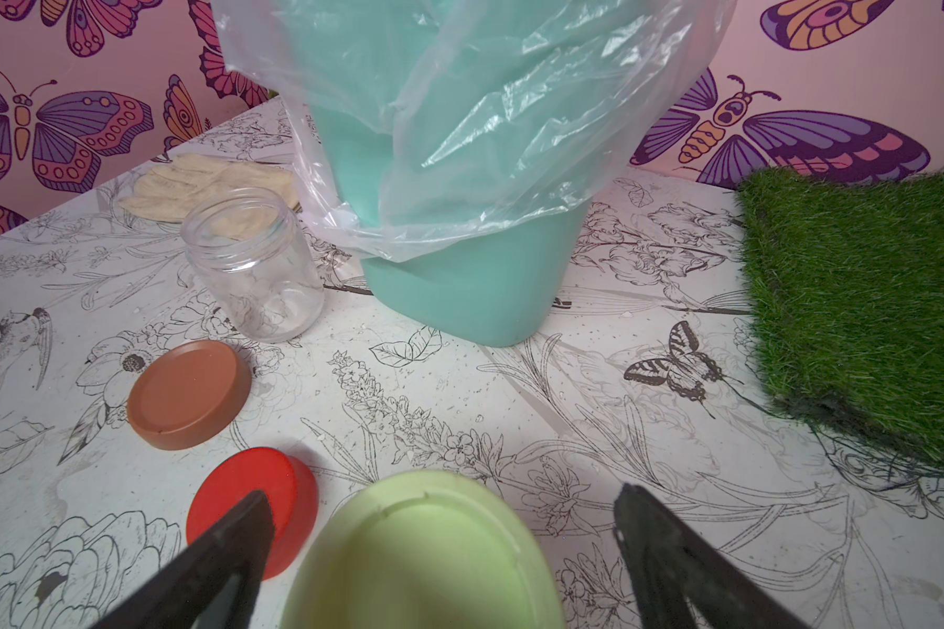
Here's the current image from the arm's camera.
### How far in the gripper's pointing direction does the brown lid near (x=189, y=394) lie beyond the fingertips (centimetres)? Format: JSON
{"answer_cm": 15.3}

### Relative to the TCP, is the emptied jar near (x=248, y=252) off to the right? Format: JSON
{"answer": false}

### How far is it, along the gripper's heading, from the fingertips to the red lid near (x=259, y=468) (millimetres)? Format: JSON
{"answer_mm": 97}

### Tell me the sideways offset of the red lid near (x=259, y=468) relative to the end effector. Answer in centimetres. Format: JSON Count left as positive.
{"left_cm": 12.0}

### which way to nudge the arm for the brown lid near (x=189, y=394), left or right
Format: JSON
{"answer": "left"}

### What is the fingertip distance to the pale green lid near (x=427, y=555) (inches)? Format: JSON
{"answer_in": 1.1}

